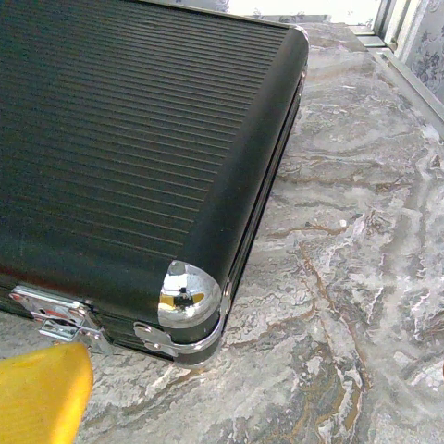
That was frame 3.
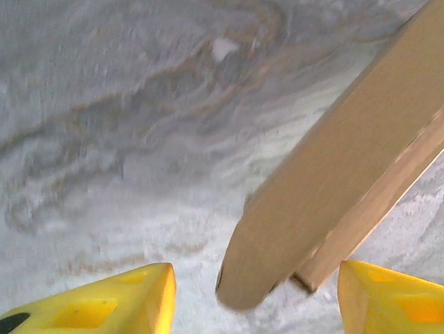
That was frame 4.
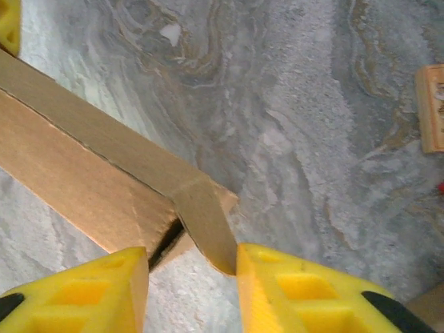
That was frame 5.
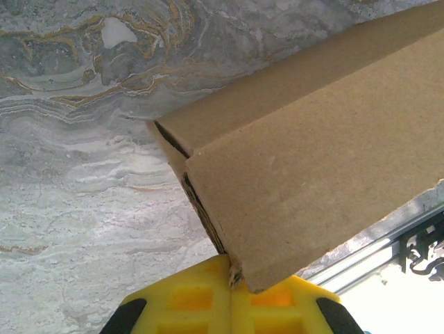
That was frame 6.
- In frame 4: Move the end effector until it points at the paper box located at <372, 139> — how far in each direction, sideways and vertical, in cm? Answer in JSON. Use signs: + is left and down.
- {"left_cm": -4.0, "down_cm": -2.9}
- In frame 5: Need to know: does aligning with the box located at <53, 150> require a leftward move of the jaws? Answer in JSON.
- {"value": true}
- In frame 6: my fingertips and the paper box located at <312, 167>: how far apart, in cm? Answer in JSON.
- {"value_cm": 4.4}
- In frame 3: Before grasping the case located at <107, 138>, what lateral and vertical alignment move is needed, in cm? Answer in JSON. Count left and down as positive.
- {"left_cm": 6.4, "down_cm": -4.0}
